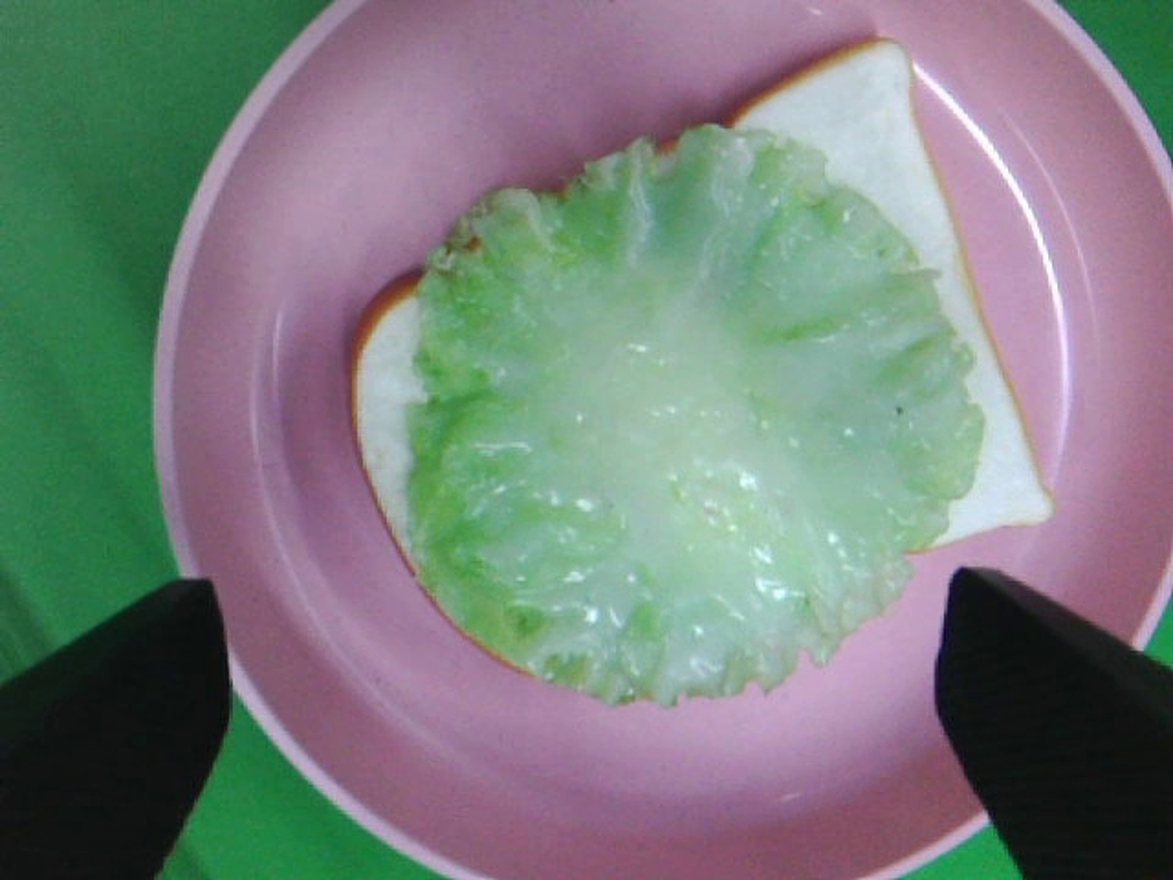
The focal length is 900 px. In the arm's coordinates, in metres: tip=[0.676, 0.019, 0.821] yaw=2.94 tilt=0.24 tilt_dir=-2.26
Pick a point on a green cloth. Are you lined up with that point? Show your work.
Green cloth: at (120, 90)
Spot straight below the gripper: (542, 514)
Error right in the picture ≈ -0.084 m
Error up in the picture ≈ 0.081 m
Picture right, in the arm's axes = (cos(yaw), sin(yaw)) = (cos(2.94), sin(2.94)) = (-0.980, 0.200)
Picture up, in the arm's axes = (-sin(yaw), cos(yaw)) = (-0.200, -0.980)
Move = error right × picture right + error up × picture up = -0.084 × (-0.980, 0.200) + 0.081 × (-0.200, -0.980) = (0.066, -0.096) m
New position = tip + move = (0.676, 0.019) + (0.066, -0.096) = (0.742, -0.077) m
Length of the move = √(0.066² + (-0.096)²) = 0.116 m
Lined up (within 0.02 m)? 0.116 ≥ 0.02, so no
